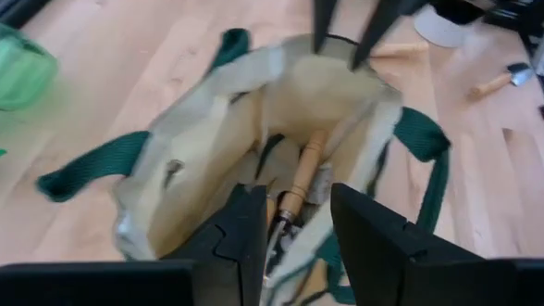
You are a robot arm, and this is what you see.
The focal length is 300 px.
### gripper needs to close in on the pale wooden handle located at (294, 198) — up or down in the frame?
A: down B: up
A: down

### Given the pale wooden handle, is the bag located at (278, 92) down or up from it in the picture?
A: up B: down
A: up

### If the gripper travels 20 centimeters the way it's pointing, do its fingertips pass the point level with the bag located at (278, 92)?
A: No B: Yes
B: Yes

